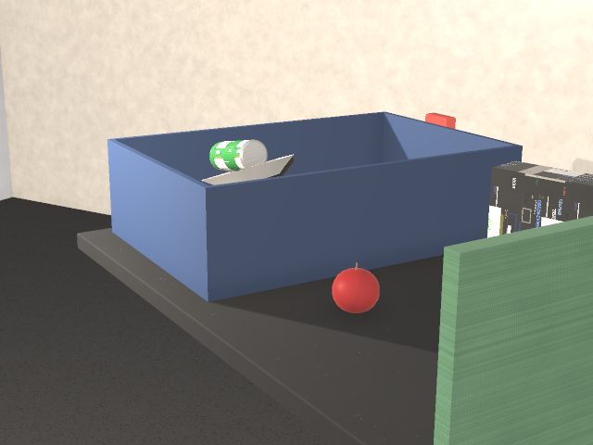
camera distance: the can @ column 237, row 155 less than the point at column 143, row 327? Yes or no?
yes

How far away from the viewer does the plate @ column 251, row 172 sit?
1.50 m

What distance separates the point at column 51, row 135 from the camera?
5.24 m

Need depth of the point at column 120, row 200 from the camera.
1.60 m

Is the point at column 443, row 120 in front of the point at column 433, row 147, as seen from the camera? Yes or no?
no

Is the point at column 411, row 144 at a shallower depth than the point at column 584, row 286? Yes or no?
no

